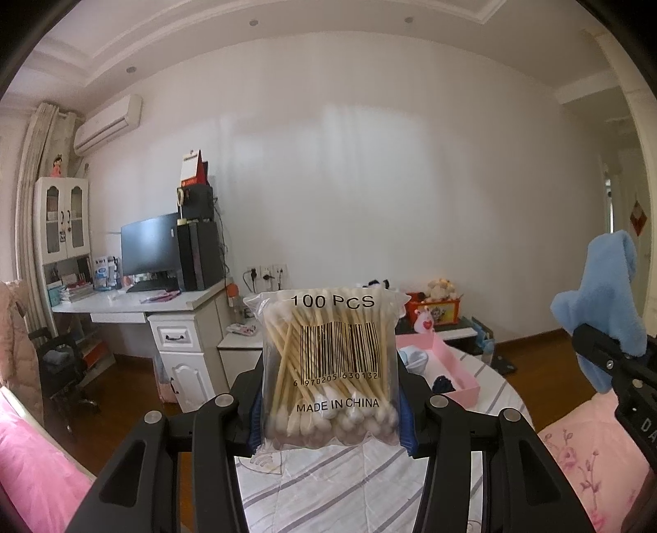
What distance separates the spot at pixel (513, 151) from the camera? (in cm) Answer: 166.8
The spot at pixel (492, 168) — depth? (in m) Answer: 1.733
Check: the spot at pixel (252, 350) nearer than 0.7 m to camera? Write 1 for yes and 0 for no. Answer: 0
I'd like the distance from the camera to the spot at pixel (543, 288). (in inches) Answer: 77.5
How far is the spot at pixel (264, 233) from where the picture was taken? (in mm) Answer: 1954
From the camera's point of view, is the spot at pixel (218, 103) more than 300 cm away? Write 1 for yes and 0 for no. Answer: 0
